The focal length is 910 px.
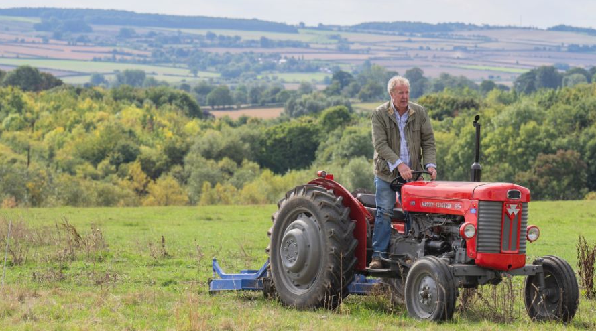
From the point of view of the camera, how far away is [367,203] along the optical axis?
1255cm

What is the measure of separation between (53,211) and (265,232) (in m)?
11.0

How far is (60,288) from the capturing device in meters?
13.5

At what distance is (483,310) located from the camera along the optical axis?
11.7 meters

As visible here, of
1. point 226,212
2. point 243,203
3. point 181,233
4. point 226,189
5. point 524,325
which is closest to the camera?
point 524,325

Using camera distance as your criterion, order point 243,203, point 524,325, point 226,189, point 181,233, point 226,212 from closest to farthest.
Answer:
1. point 524,325
2. point 181,233
3. point 226,212
4. point 243,203
5. point 226,189

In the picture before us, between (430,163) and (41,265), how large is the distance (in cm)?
761

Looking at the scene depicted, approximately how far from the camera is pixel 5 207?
1494 inches

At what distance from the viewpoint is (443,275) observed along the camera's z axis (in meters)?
10.6

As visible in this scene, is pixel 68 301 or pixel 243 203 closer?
pixel 68 301

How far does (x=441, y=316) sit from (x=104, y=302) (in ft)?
14.3

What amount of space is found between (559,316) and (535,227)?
44.5 inches

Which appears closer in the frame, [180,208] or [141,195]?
[180,208]

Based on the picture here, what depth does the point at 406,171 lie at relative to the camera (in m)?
11.6

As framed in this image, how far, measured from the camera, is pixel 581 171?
228ft

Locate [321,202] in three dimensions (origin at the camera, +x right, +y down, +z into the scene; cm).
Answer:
(31, 49, 1201)

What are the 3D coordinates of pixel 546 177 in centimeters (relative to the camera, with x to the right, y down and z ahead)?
(1872, 93, 6855)

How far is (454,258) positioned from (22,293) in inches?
229

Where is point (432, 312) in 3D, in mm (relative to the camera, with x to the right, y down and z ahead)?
(1597, 1744, 10795)

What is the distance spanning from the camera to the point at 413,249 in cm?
1173

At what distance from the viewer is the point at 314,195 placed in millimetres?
12234

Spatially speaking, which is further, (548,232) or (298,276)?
(548,232)

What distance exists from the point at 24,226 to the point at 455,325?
1323cm
